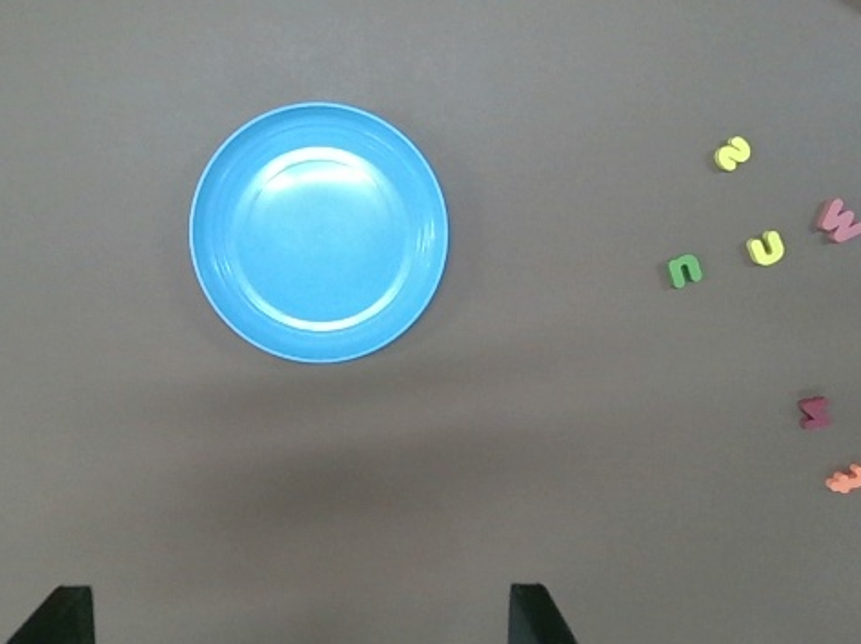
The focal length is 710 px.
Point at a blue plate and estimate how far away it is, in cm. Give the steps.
Location: (319, 215)
Opposite edges: (318, 104), (318, 361)
Size in the image = 361 - 104 = 257 px
Physical size: about 19.6 cm
Distance = focal length * physical size / size in the image = 710 * 19.6 / 257 = 54.1 cm
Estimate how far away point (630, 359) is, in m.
0.580
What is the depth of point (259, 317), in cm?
55.9
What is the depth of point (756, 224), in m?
0.562
